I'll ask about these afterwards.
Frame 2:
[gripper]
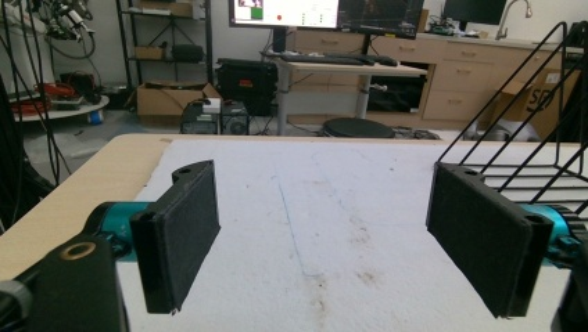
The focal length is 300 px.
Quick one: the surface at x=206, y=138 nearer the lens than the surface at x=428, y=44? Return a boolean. true
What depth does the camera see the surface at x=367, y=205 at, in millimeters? around 294 millimetres
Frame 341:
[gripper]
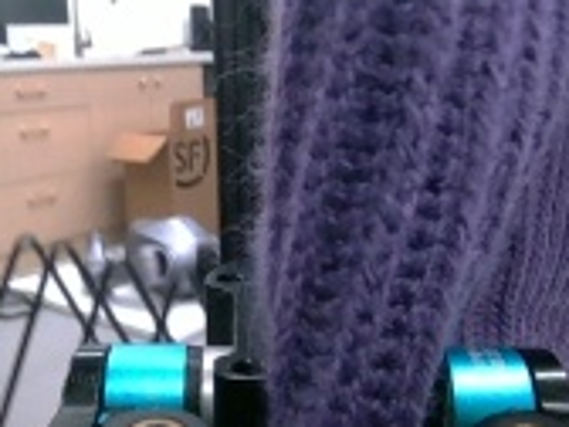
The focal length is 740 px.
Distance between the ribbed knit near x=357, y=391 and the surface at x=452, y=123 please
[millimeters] around 28 millimetres
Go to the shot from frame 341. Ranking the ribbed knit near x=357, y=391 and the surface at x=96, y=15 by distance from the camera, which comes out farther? the surface at x=96, y=15
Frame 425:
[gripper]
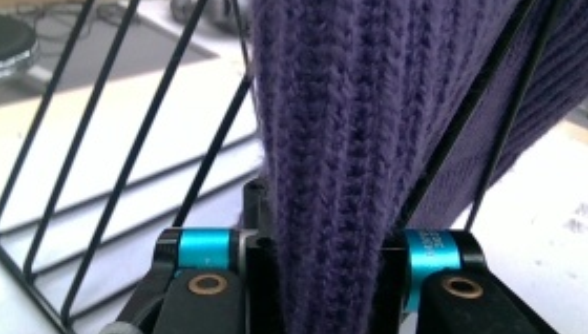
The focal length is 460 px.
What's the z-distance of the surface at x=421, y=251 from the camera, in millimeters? around 86 millimetres
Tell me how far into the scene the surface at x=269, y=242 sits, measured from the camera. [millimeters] around 88 millimetres
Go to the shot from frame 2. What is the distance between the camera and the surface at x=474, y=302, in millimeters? around 192 millimetres
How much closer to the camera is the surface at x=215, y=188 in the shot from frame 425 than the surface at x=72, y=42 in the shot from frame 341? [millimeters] 3329 millimetres
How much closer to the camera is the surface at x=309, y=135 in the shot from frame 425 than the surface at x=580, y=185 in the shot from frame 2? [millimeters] 296 millimetres
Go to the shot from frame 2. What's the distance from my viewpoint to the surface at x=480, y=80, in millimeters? around 2892 millimetres
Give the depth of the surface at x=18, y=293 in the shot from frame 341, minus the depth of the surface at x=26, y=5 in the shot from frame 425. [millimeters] 416 millimetres
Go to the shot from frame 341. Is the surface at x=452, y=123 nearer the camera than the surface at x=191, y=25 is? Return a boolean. true
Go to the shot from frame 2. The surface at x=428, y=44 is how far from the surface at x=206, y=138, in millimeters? around 2766 millimetres
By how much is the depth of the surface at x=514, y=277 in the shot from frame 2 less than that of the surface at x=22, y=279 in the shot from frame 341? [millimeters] 2850 millimetres
